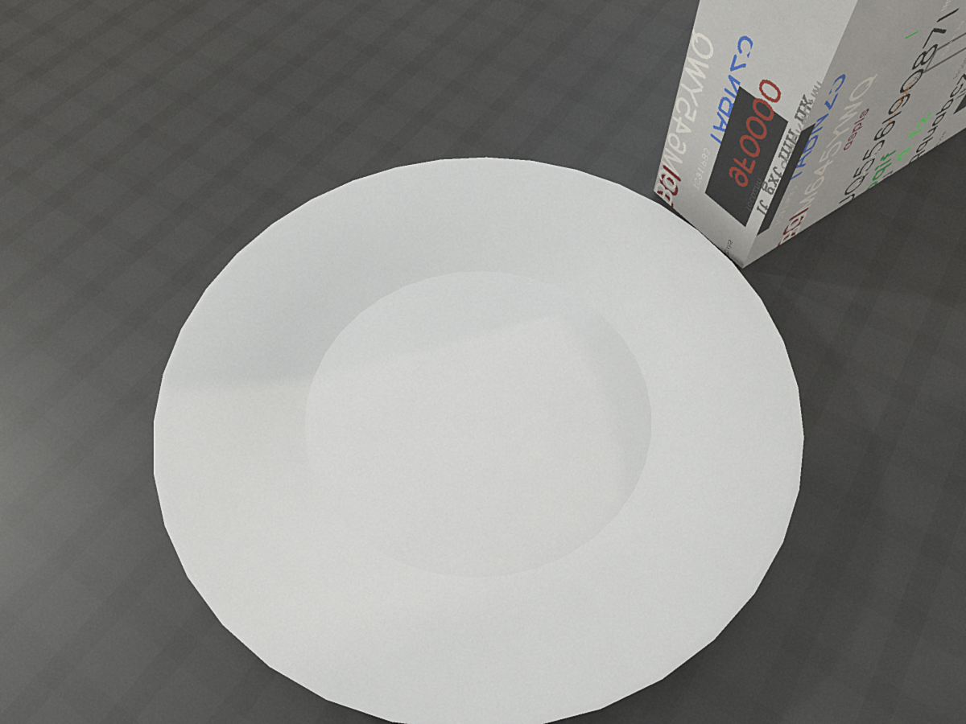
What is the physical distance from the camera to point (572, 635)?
0.791 feet

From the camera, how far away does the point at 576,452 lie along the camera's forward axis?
0.939ft

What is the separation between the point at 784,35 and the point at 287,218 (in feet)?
0.666

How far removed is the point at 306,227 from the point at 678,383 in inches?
6.61

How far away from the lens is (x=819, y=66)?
0.252m

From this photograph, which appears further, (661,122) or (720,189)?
(661,122)

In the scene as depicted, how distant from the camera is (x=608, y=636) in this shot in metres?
0.239

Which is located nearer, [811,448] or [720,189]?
[811,448]

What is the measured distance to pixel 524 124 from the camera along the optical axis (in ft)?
1.277

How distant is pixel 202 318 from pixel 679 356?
0.188 metres

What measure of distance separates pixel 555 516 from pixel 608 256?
11.7 cm

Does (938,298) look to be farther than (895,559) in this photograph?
Yes

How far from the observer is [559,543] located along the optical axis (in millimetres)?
268

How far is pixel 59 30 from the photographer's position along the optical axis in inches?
17.18

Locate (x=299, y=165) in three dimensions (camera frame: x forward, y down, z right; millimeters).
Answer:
(376, -97, -90)

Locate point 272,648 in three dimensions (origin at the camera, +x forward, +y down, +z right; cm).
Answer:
(23.2, 8.7, -6.4)

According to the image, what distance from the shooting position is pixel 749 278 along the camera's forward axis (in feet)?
1.097
